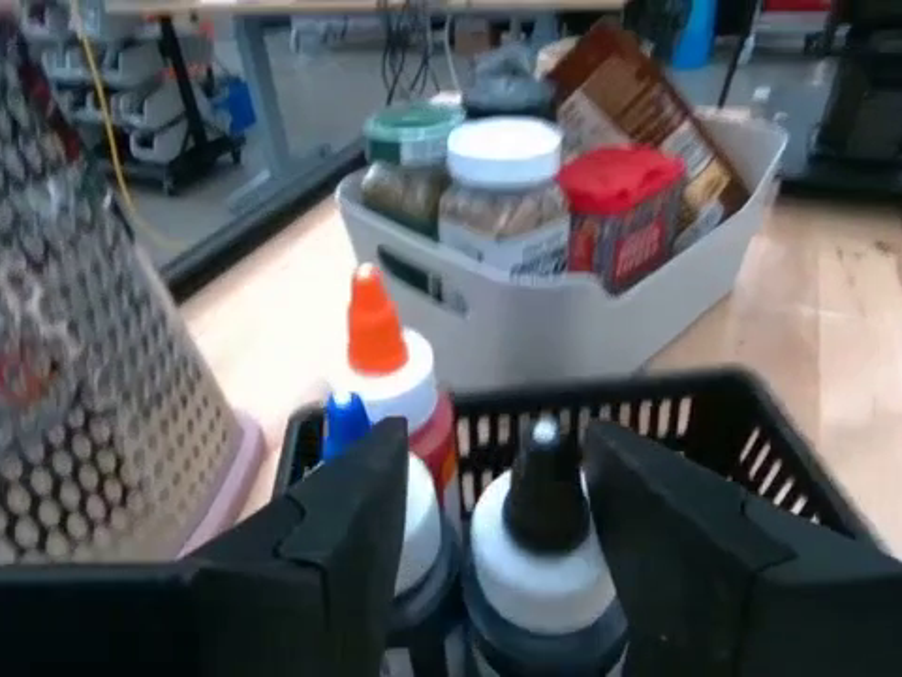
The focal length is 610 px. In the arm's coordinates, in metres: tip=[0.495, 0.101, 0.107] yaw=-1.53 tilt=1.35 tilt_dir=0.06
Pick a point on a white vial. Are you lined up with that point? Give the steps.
White vial: pixel (540, 546)
Where the gripper would land if lowered vertically: (501, 492)
Gap right in the picture ≈ 0.007 m
Gap up in the picture ≈ -0.007 m
Picture right, in the arm's axes = (cos(yaw), sin(yaw)) = (cos(-1.53), sin(-1.53)) = (0.041, -0.999)
Picture up, in the arm's axes = (-sin(yaw), cos(yaw)) = (0.999, 0.041)
Move = gap right × picture right + gap up × picture up = 0.007 × (0.041, -0.999) + (-0.007) × (0.999, 0.041) = (-0.007, -0.007) m
Target = tip + move = (0.495, 0.101) + (-0.007, -0.007) = (0.488, 0.094) m
Length of the move = √((-0.007)² + (-0.007)²) = 0.010 m
Lined up (within 0.02 m)? 0.010 < 0.02, so yes
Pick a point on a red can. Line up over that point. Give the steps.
Red can: pixel (619, 207)
Where the gripper would land if lowered vertically: (501, 492)
Gap right in the picture ≈ 0.061 m
Gap up in the picture ≈ 0.159 m
Picture right, in the arm's axes = (cos(yaw), sin(yaw)) = (cos(-1.53), sin(-1.53)) = (0.041, -0.999)
Picture up, in the arm's axes = (-sin(yaw), cos(yaw)) = (0.999, 0.041)
Move = gap right × picture right + gap up × picture up = 0.061 × (0.041, -0.999) + 0.159 × (0.999, 0.041) = (0.161, -0.054) m
Target = tip + move = (0.495, 0.101) + (0.161, -0.054) = (0.656, 0.047) m
Length of the move = √(0.161² + (-0.054)²) = 0.170 m
Lined up already (within 0.02 m)? 0.170 ≥ 0.02, so no
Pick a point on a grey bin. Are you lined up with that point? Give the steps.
Grey bin: pixel (517, 299)
Where the gripper would land if lowered vertically: (501, 492)
Gap right in the picture ≈ 0.014 m
Gap up in the picture ≈ 0.110 m
Picture right, in the arm's axes = (cos(yaw), sin(yaw)) = (cos(-1.53), sin(-1.53)) = (0.041, -0.999)
Picture up, in the arm's axes = (-sin(yaw), cos(yaw)) = (0.999, 0.041)
Move = gap right × picture right + gap up × picture up = 0.014 × (0.041, -0.999) + 0.110 × (0.999, 0.041) = (0.110, -0.009) m
Target = tip + move = (0.495, 0.101) + (0.110, -0.009) = (0.605, 0.092) m
Length of the move = √(0.110² + (-0.009)²) = 0.110 m
Lined up (within 0.02 m)? 0.110 ≥ 0.02, so no
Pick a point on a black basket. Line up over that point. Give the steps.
Black basket: pixel (741, 437)
Where the gripper would land if lowered vertically: (501, 492)
Gap right in the picture ≈ 0.084 m
Gap up in the picture ≈ 0.069 m
Picture right, in the arm's axes = (cos(yaw), sin(yaw)) = (cos(-1.53), sin(-1.53)) = (0.041, -0.999)
Picture up, in the arm's axes = (-sin(yaw), cos(yaw)) = (0.999, 0.041)
Move = gap right × picture right + gap up × picture up = 0.084 × (0.041, -0.999) + 0.069 × (0.999, 0.041) = (0.072, -0.081) m
Target = tip + move = (0.495, 0.101) + (0.072, -0.081) = (0.567, 0.020) m
Length of the move = √(0.072² + (-0.081)²) = 0.108 m
Lined up already (within 0.02 m)? 0.108 ≥ 0.02, so no
